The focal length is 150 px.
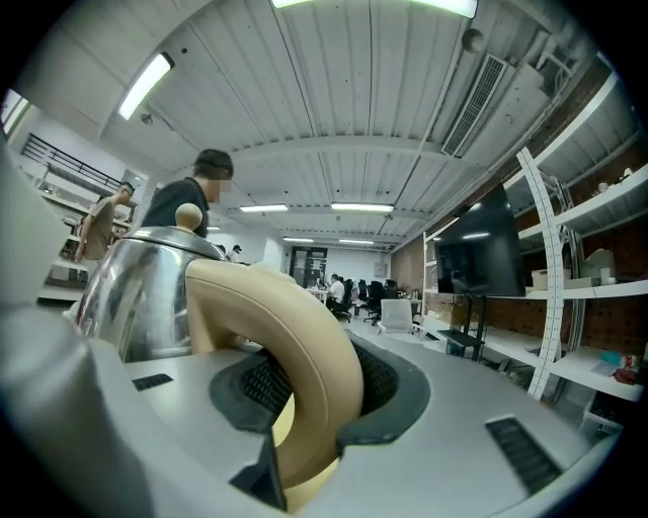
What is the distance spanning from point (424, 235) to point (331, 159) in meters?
2.03

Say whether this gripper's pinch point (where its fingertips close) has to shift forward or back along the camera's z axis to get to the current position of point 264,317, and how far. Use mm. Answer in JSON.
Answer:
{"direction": "back", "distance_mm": 35}

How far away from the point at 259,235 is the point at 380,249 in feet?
13.37

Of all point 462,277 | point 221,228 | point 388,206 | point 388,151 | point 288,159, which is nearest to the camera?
point 462,277

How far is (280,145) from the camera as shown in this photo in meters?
1.88

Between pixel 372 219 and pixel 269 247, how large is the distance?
10.792 feet

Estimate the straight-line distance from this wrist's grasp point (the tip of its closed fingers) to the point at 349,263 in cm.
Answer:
518.4

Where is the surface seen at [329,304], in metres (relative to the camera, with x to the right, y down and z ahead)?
(0.218, 1.247, 3.826)

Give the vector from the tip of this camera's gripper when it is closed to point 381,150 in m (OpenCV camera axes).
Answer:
(0.780, -1.413, 1.554)

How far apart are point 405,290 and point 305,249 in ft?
11.93

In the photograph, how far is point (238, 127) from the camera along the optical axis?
160.7cm

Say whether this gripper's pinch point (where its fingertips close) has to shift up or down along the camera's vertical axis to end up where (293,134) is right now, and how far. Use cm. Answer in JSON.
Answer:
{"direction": "up", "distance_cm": 174.7}

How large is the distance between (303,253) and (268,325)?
5.44m

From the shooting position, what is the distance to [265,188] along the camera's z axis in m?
3.22

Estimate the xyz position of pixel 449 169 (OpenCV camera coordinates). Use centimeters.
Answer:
(208.5, -141.0, 185.5)

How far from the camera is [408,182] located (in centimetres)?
245.7

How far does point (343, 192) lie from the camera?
3.15 meters

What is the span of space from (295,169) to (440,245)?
8.455 feet

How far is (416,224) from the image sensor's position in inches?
154.08

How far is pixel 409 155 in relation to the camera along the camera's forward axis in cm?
184.7

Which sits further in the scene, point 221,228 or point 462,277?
point 221,228

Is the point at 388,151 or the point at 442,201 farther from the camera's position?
the point at 442,201

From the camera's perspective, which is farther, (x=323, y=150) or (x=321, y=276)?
(x=321, y=276)

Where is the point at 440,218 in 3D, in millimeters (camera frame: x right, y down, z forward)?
(2614, -825, 2780)

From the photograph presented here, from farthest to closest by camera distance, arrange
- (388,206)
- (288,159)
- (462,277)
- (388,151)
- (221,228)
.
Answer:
(221,228), (388,206), (288,159), (388,151), (462,277)

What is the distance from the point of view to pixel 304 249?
216.87 inches

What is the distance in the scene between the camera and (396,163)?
2069 millimetres
